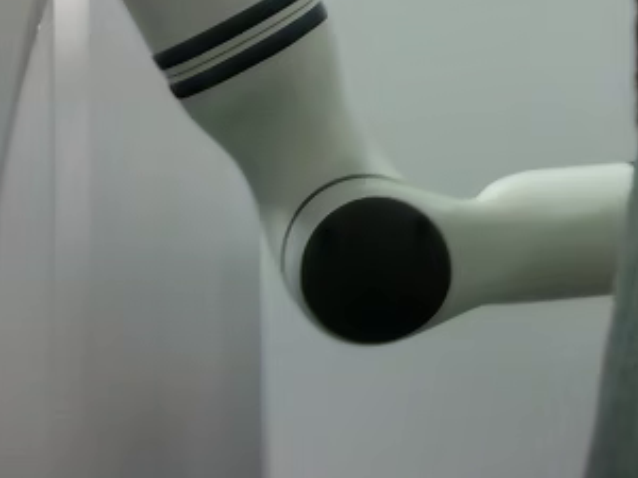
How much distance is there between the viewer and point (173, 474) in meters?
3.264

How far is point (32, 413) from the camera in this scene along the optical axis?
2.646 metres

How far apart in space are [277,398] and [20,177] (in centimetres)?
181.6

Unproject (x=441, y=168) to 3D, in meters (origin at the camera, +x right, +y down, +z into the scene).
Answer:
(0.079, -0.045, 0.826)

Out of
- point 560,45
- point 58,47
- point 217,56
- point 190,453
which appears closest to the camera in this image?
point 217,56

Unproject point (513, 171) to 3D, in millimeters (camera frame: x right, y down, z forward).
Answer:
(123, -43, 808)

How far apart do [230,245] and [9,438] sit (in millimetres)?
1134

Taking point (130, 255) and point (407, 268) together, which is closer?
point (407, 268)

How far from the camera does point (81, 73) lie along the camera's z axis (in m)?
2.841

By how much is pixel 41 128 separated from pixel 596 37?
203.2 cm

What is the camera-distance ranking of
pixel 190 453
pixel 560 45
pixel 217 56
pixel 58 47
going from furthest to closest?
pixel 190 453
pixel 58 47
pixel 560 45
pixel 217 56

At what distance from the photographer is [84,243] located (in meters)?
2.841

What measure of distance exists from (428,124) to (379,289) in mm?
312

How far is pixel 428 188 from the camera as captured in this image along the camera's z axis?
0.829 m

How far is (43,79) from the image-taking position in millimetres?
2689

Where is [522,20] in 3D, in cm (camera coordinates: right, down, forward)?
(12.9, -14.0, 81.0)

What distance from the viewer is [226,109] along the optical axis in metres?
0.522

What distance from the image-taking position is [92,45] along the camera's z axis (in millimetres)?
2883

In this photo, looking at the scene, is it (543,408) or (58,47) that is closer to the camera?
(543,408)

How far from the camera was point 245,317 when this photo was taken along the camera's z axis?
3.664 m

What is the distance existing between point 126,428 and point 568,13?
7.795 ft

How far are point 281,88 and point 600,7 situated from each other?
34.4 cm

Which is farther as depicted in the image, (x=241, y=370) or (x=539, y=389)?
(x=241, y=370)
